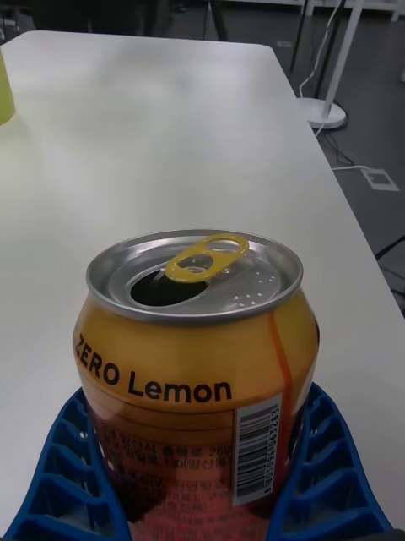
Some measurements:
(1) Along the viewing direction, how far away is the point at column 344, row 299, in cm? A rough figure will do.
Solution: I'd estimate 27 cm.
(2) Quick one: depth of the point at column 71, row 389, in cm? A rough figure will do.
Solution: Looks like 21 cm.
(3) How long would a straight line from the point at column 59, row 386 to the point at column 354, row 94 be, in cm? A rough figure will do.
Solution: 339 cm
(4) Give me the range from the camera to the point at column 41, row 118. (Unit: cm) A rough figure will do.
Solution: I'd say 48 cm.
(5) quick check: the point at column 383, row 195 or the point at column 354, row 94 closer to cam?
Solution: The point at column 383, row 195 sits closer.
(6) What distance is the point at column 59, row 386 from the camera at, in cm? A rough figure will do.
Solution: That's 21 cm.
